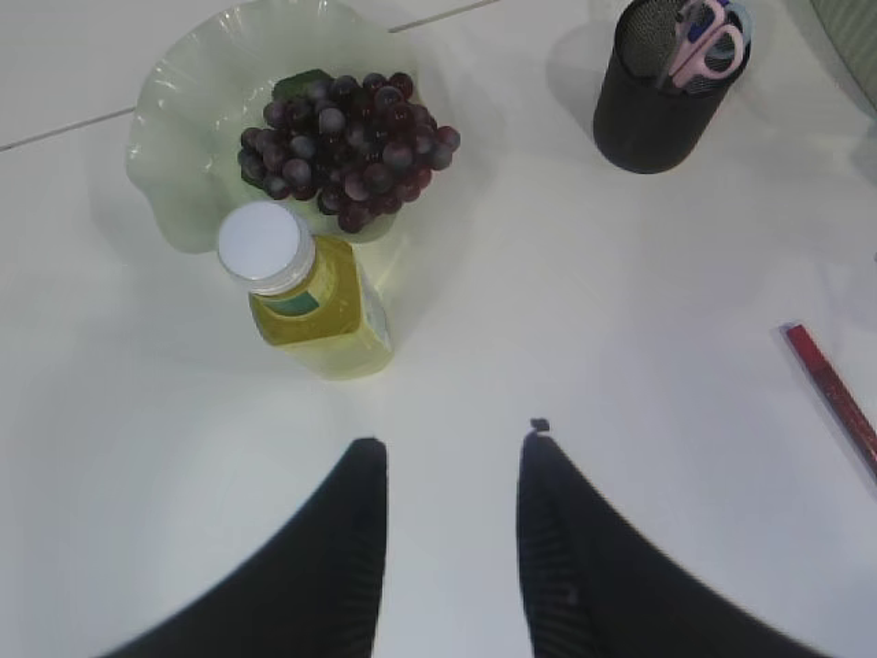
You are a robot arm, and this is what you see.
fingers -> the grape seen at x=400, y=81: lateral, vertical, depth?
Move the gripper 3.2 cm to the left, 5.4 cm up and 38.7 cm forward.

How much more must the gripper move forward for its fingers to be level with the bottle?
The bottle is 22.6 cm ahead.

Which way should I jog the tool to line it up with the bottle, left or right?
The bottle? left.

